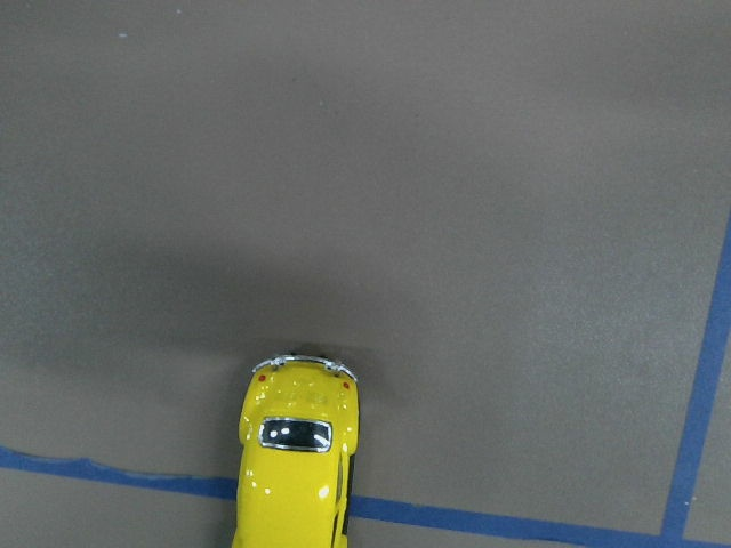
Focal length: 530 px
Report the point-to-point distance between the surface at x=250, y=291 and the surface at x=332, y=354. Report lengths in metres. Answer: 0.043
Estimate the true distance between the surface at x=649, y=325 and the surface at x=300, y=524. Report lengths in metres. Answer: 0.161
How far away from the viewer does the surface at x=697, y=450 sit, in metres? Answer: 0.226
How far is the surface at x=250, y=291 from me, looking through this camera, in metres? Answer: 0.220
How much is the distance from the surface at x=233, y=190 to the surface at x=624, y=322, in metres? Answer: 0.171
